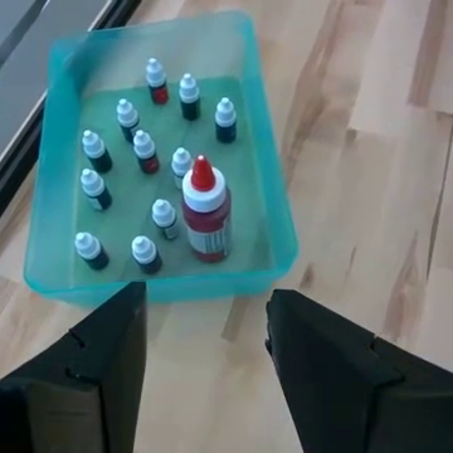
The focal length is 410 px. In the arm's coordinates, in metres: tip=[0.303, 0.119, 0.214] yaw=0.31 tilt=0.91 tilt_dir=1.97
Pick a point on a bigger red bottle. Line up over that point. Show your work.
Bigger red bottle: at (205, 193)
Spot straight below the gripper: (227, 411)
Gap right in the image ~ -0.003 m
Gap up in the image ~ 0.111 m
Image right, in the arm's axes = (cos(yaw), sin(yaw)) = (cos(0.31), sin(0.31)) = (0.952, 0.305)
Image up, in the arm's axes = (-sin(yaw), cos(yaw)) = (-0.305, 0.952)
Move = gap right * image right + gap up * image up = -0.003 * (0.952, 0.305) + 0.111 * (-0.305, 0.952) = (-0.037, 0.105) m
Goal = tip + move = (0.303, 0.119) + (-0.037, 0.105) = (0.266, 0.224) m
Length of the move = sqrt((-0.037)**2 + 0.105**2) = 0.111 m
Already lined up (within 0.02 m)? 0.111 >= 0.02, so no
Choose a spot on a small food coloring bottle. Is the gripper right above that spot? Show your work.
Small food coloring bottle: at (93, 188)
Spot straight below the gripper: (227, 411)
Gap right in the image ~ -0.099 m
Gap up in the image ~ 0.169 m
Image right, in the arm's axes = (cos(yaw), sin(yaw)) = (cos(0.31), sin(0.31)) = (0.952, 0.305)
Image up, in the arm's axes = (-sin(yaw), cos(yaw)) = (-0.305, 0.952)
Move = gap right * image right + gap up * image up = -0.099 * (0.952, 0.305) + 0.169 * (-0.305, 0.952) = (-0.146, 0.131) m
Goal = tip + move = (0.303, 0.119) + (-0.146, 0.131) = (0.157, 0.250) m
Length of the move = sqrt((-0.146)**2 + 0.131**2) = 0.196 m
Lined up (within 0.02 m)? 0.196 >= 0.02, so no
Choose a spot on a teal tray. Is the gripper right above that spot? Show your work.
Teal tray: at (100, 58)
Spot straight below the gripper: (227, 411)
Gap right in the image ~ -0.102 m
Gap up in the image ~ 0.318 m
Image right, in the arm's axes = (cos(yaw), sin(yaw)) = (cos(0.31), sin(0.31)) = (0.952, 0.305)
Image up, in the arm's axes = (-sin(yaw), cos(yaw)) = (-0.305, 0.952)
Move = gap right * image right + gap up * image up = -0.102 * (0.952, 0.305) + 0.318 * (-0.305, 0.952) = (-0.194, 0.272) m
Goal = tip + move = (0.303, 0.119) + (-0.194, 0.272) = (0.109, 0.391) m
Length of the move = sqrt((-0.194)**2 + 0.272**2) = 0.334 m
Lined up (within 0.02 m)? 0.334 >= 0.02, so no
